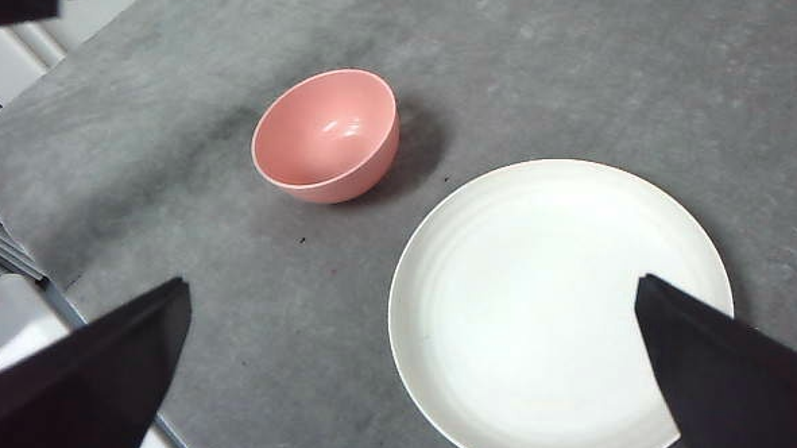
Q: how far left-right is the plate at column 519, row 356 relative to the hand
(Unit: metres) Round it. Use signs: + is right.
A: 0.06
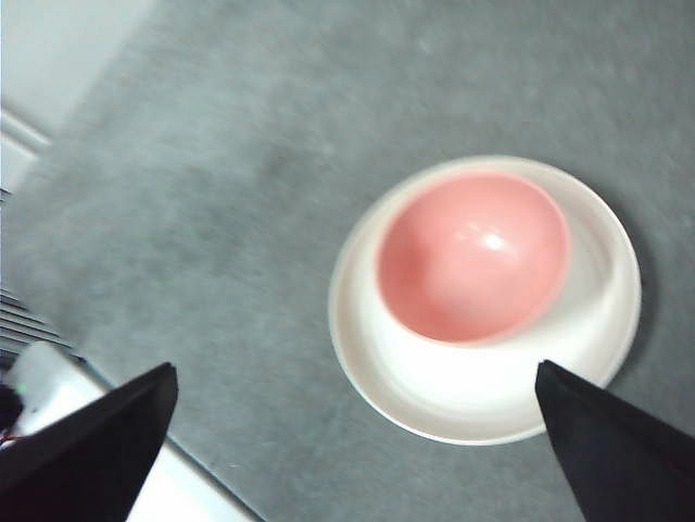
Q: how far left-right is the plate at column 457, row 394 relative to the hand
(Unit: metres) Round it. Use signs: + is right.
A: 0.07
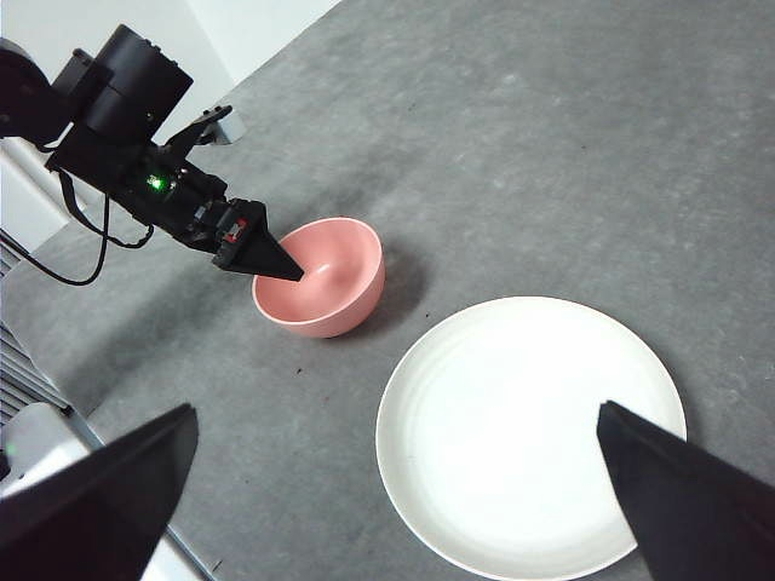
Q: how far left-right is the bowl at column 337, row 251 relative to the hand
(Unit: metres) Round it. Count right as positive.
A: -0.06
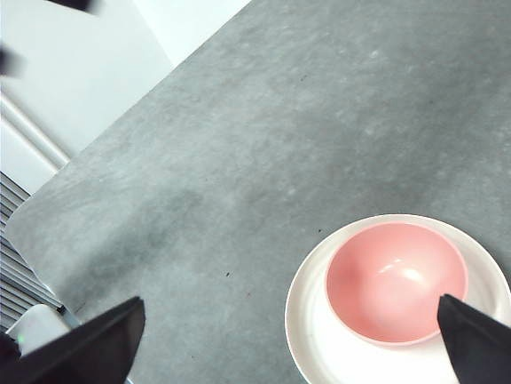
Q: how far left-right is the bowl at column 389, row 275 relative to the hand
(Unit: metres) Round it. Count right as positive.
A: 0.10
